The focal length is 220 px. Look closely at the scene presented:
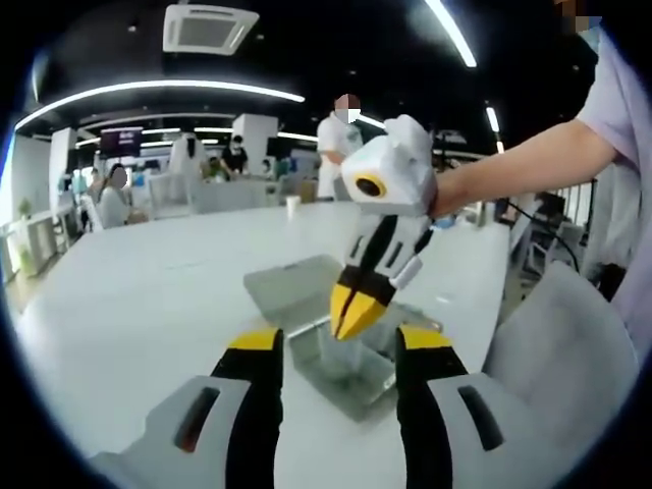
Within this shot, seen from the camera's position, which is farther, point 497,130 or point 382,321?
point 497,130

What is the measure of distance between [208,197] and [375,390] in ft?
3.803

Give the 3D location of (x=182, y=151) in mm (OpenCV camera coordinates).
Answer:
(-1638, -913, 1791)

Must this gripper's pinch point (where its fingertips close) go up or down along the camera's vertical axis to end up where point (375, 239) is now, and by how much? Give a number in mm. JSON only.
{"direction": "up", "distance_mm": 47}

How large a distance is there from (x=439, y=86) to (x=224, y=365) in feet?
13.958

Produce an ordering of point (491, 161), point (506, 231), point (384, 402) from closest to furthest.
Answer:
point (384, 402)
point (491, 161)
point (506, 231)

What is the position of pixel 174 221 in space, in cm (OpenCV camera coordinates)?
(-75.9, -6.8, 82.5)

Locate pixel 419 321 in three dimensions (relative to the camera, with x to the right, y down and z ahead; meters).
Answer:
(0.112, 0.113, 0.256)

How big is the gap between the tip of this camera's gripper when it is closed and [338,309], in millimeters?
63

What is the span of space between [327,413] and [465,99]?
15.137 ft

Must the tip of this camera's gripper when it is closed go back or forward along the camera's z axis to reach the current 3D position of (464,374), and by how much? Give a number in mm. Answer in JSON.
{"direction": "back", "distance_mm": 68}

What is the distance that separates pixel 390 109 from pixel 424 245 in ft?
16.403

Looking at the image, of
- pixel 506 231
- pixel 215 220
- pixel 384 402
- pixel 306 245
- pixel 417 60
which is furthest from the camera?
pixel 417 60

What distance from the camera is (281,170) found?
3767 mm

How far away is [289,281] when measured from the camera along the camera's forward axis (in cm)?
31.2

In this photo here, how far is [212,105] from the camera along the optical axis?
13.171 ft

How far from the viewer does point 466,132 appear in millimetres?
4179

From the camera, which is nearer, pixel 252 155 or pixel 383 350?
pixel 383 350

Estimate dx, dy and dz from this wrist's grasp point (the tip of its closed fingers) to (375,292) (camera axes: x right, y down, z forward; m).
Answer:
(0.036, -0.004, 0.047)

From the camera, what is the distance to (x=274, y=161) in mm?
3871

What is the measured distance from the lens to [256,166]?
15.477ft

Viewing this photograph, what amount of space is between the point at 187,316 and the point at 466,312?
0.493 m

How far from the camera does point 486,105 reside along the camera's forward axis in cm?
283.7

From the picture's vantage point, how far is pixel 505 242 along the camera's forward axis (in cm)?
85.5

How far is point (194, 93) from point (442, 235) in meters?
5.302

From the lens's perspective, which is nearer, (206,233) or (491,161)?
(491,161)

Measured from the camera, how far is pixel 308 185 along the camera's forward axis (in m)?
3.582
